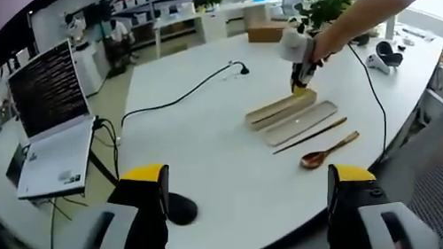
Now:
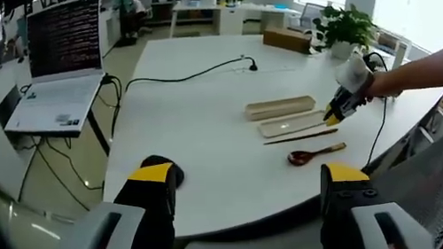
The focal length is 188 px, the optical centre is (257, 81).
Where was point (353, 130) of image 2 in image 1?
[362, 116]
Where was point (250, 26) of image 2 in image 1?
[234, 25]
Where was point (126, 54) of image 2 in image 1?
[119, 84]
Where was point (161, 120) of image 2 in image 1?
[163, 152]
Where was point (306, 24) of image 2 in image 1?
[289, 11]
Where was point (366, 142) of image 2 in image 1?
[378, 124]
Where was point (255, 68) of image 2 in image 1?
[247, 71]
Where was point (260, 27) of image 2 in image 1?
[244, 25]
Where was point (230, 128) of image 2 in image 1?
[234, 145]
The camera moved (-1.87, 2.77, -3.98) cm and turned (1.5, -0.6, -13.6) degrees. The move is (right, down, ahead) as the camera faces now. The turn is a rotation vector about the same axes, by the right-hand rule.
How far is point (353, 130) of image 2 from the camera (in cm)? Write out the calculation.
Match in image 1: (362, 116)
Lens distortion: too large to triangulate
Estimated depth ~ 51.2 cm
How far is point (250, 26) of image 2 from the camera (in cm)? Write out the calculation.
Match in image 1: (234, 25)
Lens distortion: small
Without the rotation = (234, 25) rotated by (-1.5, 0.6, 13.6) degrees = (249, 27)
Shift in x = 249 - 250 = -1 px, too small to triangulate
Estimated depth ~ 504.8 cm
